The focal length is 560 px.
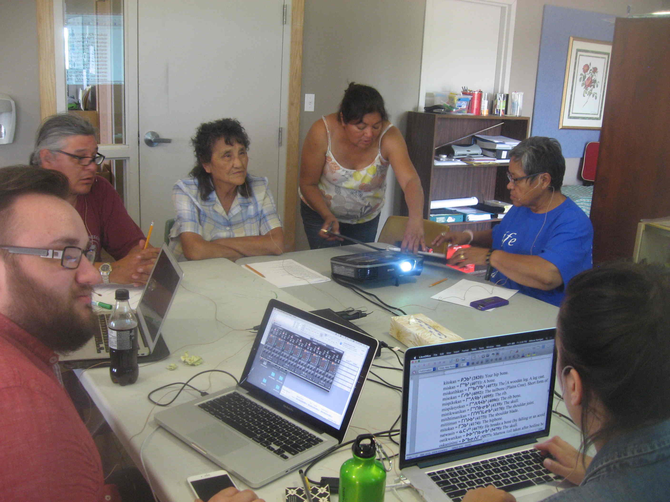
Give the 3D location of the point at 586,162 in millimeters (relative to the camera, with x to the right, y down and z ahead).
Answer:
(2485, -875, 5527)

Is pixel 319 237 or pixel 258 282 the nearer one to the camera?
pixel 258 282

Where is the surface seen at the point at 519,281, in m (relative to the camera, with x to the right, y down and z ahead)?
(0.74, 0.12, 2.24)

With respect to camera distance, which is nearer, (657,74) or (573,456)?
(573,456)

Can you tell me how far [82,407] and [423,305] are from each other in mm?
1317

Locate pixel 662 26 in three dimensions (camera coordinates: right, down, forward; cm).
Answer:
(183, -125, 312)

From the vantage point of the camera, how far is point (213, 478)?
1066 mm

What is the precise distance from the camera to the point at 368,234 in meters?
3.22

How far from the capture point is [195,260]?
8.10ft

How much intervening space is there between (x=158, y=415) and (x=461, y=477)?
2.19ft

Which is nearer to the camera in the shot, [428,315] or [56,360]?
[56,360]

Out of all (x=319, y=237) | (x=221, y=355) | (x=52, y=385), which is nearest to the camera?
(x=52, y=385)

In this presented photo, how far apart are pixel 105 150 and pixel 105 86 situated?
1.21ft

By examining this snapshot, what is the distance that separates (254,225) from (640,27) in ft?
8.19

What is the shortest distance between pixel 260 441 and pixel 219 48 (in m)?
3.04

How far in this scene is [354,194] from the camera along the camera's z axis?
3.04 meters

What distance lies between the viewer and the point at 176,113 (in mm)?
3553

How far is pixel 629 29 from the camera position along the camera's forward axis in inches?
129

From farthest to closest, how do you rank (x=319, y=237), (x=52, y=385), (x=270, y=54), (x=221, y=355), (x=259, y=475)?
(x=270, y=54)
(x=319, y=237)
(x=221, y=355)
(x=259, y=475)
(x=52, y=385)

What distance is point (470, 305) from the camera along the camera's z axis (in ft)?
6.82

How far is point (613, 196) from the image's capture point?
3455 mm

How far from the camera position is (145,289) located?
1681 mm

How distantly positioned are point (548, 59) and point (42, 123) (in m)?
4.32
